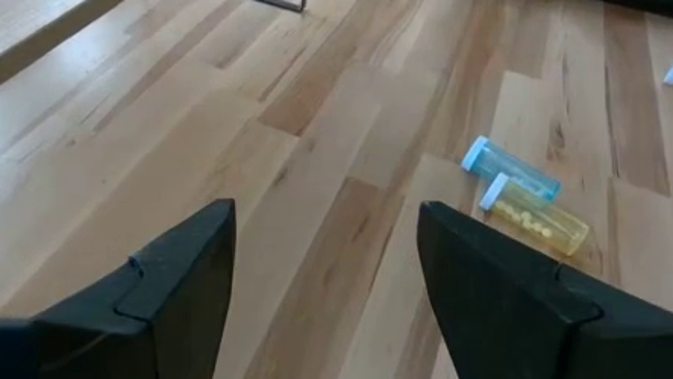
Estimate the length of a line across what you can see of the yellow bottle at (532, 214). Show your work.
Actual span: about 6.8 cm
Edge pixels: (488, 188), (580, 243)
Apparent span = sqrt((580 - 488)^2 + (243 - 188)^2) = 107 px
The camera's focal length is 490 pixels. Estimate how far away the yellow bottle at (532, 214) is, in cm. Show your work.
Distance = focal length * actual span / apparent span = 490 * 6.8 / 107 = 31.1 cm
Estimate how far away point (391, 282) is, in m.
0.287
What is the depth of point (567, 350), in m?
0.060
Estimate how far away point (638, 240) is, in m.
0.320
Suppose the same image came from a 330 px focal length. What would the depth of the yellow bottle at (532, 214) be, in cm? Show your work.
Distance = focal length * actual span / apparent span = 330 * 6.8 / 107 = 21.0 cm
